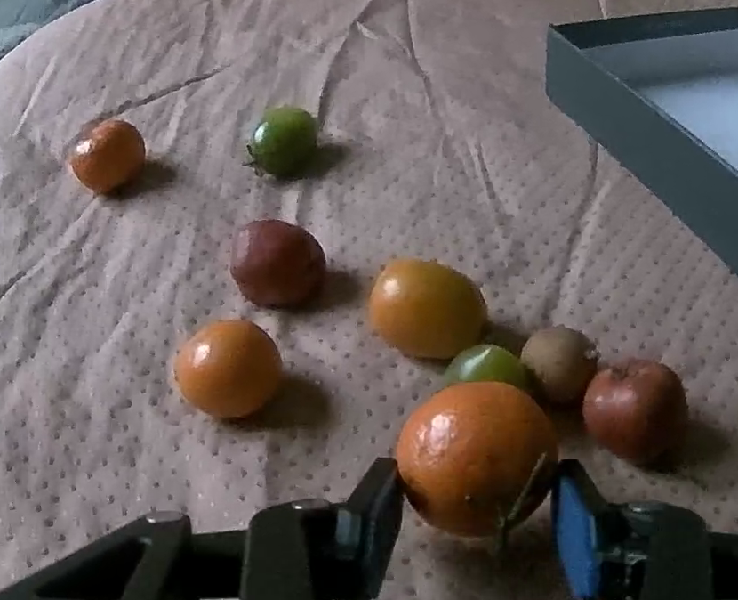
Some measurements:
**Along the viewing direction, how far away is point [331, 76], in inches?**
~15.0 in

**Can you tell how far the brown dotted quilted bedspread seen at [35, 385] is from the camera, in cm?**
~23.1 cm

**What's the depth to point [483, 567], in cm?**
~16.6 cm

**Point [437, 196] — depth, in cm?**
~29.2 cm

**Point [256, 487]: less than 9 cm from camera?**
No

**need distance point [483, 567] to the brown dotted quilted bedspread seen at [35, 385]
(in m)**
~0.176 m

